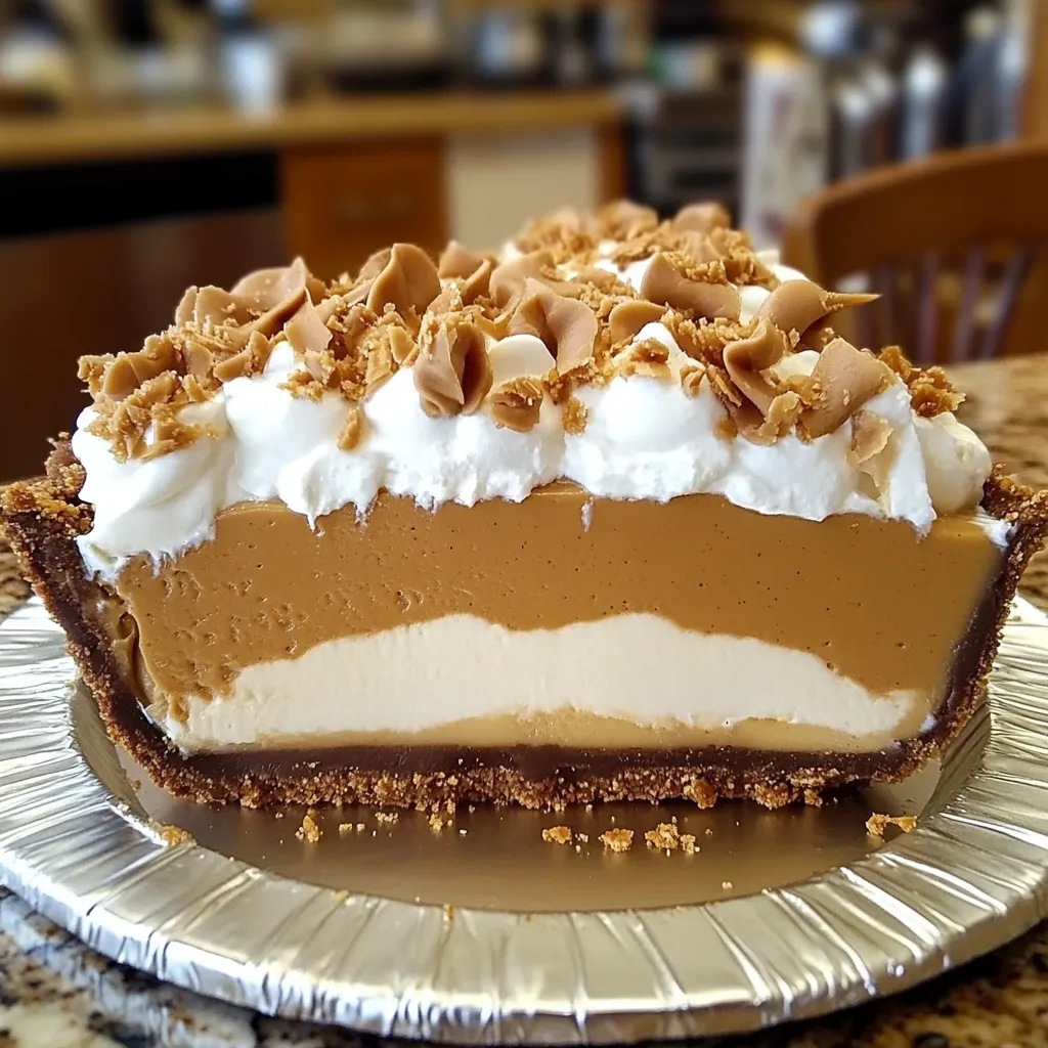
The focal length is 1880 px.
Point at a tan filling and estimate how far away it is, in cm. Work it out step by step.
Location: (563, 578)
Opposite edges: (123, 584), (997, 566)
Apparent size = sqrt((997 - 123)**2 + (584 - 566)**2) = 874 px
Actual size ~ 18.8 cm
Distance = focal length * actual size / apparent size = 1880 * 18.8 / 874 = 40.4 cm
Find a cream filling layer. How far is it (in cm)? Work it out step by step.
Location: (541, 688)
Opposite edges: (155, 708), (929, 698)
Apparent size = sqrt((929 - 155)**2 + (708 - 698)**2) = 774 px
Actual size ~ 17.2 cm
Distance = focal length * actual size / apparent size = 1880 * 17.2 / 774 = 41.8 cm
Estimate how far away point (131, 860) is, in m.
0.38
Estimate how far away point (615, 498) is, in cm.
39.3
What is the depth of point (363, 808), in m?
0.42
